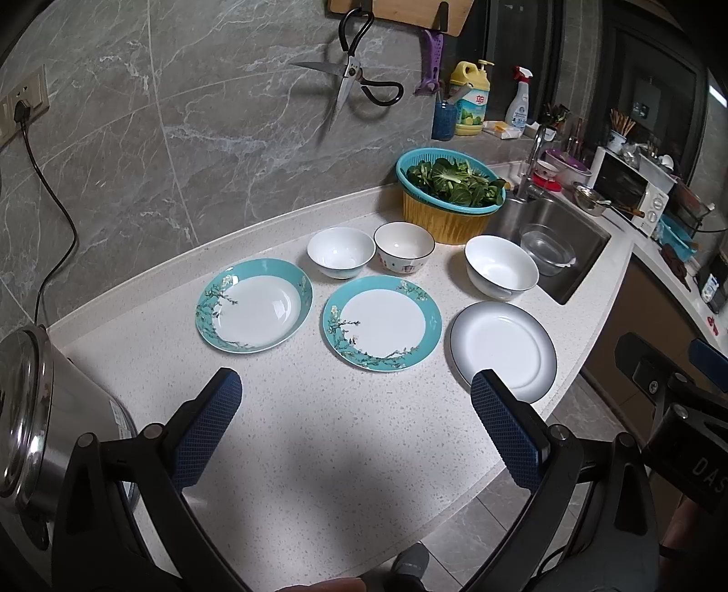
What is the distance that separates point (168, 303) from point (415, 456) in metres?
0.519

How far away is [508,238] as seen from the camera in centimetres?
100.3

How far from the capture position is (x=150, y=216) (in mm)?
393

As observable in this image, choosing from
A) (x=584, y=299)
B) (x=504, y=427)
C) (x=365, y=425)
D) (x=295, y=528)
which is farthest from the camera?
(x=584, y=299)

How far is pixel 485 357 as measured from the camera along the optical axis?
42.2 centimetres

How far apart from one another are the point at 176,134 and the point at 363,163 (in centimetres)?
40.5

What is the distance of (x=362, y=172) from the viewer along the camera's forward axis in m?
0.608

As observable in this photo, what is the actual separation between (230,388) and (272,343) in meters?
0.339

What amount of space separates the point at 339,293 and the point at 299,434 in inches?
9.69

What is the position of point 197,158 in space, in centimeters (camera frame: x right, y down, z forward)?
(-27.3, -23.5, 38.3)

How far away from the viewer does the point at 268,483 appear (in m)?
0.286

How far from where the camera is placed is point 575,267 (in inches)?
34.14

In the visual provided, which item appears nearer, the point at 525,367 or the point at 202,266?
the point at 525,367

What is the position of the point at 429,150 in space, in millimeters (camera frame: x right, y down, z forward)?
(187, -374, 642)

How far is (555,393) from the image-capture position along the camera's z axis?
367 mm

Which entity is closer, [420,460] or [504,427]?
[504,427]

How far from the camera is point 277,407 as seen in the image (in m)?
0.362
